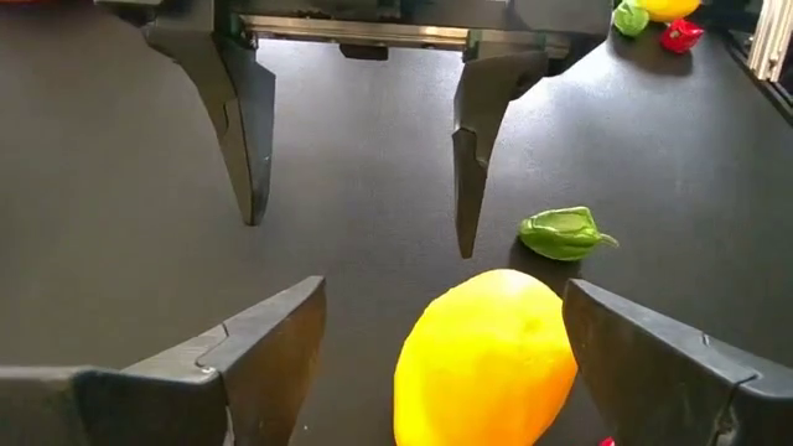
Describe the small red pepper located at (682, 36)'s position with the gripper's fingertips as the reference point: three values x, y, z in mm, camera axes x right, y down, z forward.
(257, -200, 266)

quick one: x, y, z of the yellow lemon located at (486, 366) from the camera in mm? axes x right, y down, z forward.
(25, 40, 114)

